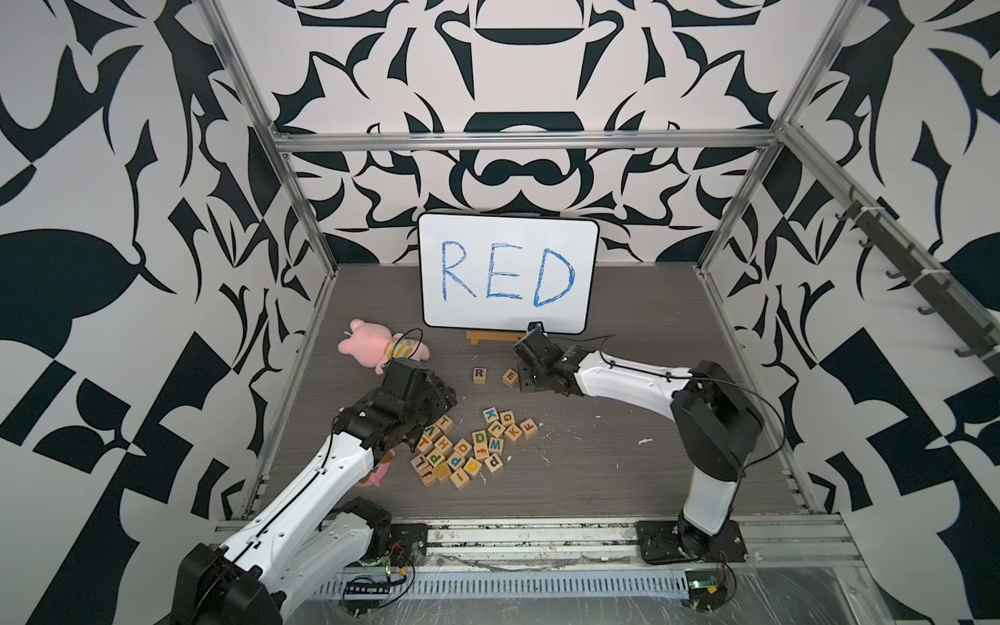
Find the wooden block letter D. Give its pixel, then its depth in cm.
(480, 438), 86.1 cm
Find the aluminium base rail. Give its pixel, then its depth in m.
(611, 547), 0.765 m
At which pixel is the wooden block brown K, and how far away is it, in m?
(513, 432), 0.868 m
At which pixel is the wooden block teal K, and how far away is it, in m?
(490, 414), 0.895 m
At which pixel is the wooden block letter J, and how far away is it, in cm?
(496, 429), 87.6 cm
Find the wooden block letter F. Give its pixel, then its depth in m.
(528, 426), 0.878 m
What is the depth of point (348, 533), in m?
0.604
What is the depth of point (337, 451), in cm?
52.1
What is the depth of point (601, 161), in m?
1.008
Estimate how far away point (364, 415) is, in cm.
57.4
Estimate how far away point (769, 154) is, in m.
0.960
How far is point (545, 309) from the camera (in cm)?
98.0
